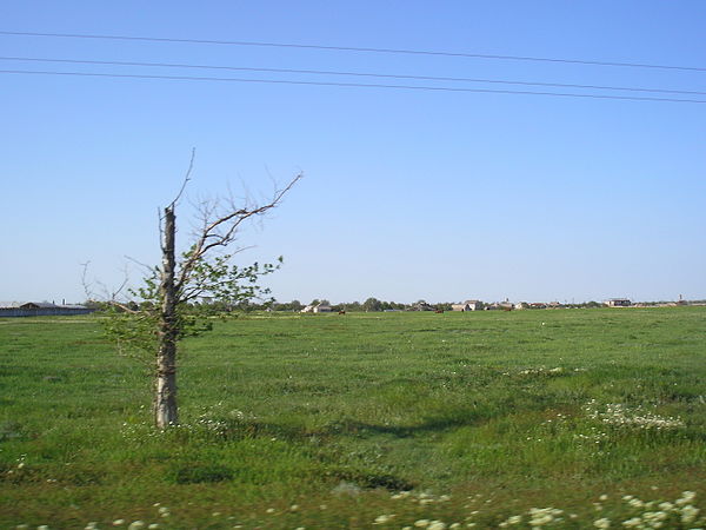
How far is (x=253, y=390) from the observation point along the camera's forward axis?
1894 cm

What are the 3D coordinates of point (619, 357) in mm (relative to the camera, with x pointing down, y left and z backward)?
(3384, -9764, -26656)

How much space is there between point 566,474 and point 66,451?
795 cm

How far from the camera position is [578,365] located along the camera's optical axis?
22.7 metres

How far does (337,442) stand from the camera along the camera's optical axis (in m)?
12.9

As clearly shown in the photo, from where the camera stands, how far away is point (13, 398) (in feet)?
57.6

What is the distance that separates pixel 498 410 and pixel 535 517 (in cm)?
766

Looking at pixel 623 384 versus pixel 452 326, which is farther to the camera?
pixel 452 326

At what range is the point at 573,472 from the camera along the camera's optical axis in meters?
10.9

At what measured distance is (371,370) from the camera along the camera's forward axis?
2323cm

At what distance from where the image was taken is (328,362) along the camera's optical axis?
26812mm

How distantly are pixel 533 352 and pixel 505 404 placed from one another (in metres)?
14.8

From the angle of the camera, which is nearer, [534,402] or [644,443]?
[644,443]

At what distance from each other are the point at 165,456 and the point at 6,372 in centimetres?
1380

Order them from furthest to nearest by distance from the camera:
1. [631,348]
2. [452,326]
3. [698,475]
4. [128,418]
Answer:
[452,326] > [631,348] > [128,418] > [698,475]

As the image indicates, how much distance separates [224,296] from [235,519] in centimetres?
622

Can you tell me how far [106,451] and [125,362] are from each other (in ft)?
55.4

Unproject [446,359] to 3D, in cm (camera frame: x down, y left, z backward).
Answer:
(348, -344, -2673)

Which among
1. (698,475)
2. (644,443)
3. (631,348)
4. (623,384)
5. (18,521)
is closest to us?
(18,521)

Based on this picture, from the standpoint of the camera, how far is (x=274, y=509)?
8484 millimetres

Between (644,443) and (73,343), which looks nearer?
(644,443)

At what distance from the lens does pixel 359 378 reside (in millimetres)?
20906

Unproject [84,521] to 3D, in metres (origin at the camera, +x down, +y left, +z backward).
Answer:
(2.86, 3.01, -8.13)
